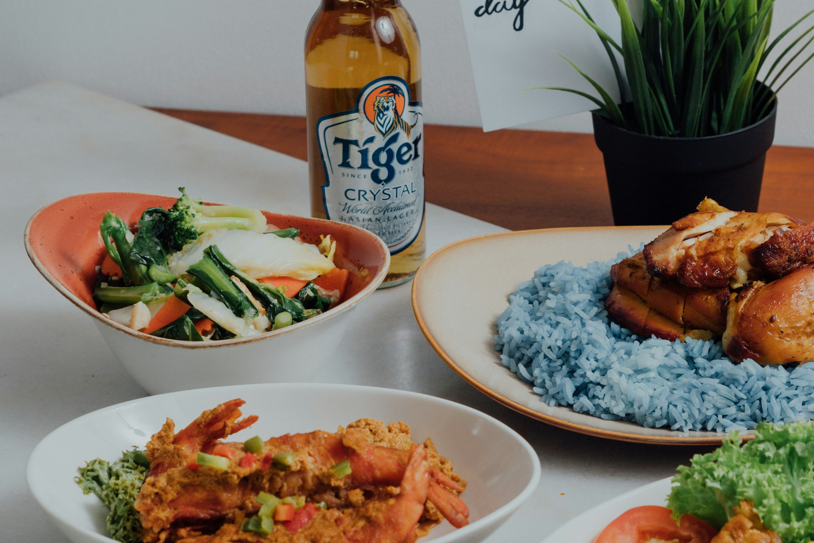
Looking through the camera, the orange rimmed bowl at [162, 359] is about 94 centimetres away.
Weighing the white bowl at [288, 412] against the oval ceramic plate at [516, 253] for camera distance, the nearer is the white bowl.
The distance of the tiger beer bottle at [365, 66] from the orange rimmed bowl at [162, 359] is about 21 centimetres.
